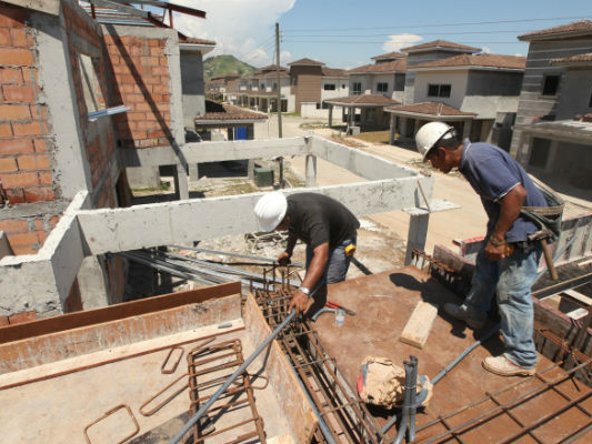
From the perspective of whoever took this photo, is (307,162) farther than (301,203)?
Yes

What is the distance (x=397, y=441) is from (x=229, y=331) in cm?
154

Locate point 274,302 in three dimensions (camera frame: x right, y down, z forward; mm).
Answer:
(-224, 837, 3828)

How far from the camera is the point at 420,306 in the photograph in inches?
139

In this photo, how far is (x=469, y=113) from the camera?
73.8ft

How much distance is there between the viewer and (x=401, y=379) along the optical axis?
97.8 inches

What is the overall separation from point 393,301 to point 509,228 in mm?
1315

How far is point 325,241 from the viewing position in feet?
10.8

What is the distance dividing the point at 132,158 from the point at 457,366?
7883mm

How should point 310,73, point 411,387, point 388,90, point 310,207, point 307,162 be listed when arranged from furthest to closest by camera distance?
point 310,73 → point 388,90 → point 307,162 → point 310,207 → point 411,387

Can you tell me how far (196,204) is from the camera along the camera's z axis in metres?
4.42

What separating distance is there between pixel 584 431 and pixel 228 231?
3.73 meters

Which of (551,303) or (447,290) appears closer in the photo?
(447,290)

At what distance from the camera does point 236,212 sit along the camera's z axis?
4658 mm

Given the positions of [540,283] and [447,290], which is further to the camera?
[540,283]

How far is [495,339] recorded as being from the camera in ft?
10.7

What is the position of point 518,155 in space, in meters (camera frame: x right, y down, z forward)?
(11.41, -3.41, 19.53)

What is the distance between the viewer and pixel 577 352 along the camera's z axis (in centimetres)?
282

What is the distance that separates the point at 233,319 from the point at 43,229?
287 cm

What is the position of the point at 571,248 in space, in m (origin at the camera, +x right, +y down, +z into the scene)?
(5.43, 0.52, 7.54)

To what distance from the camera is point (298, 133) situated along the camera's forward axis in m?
33.3

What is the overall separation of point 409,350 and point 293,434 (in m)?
1.30

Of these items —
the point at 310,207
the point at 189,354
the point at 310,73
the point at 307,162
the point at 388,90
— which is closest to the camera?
the point at 189,354
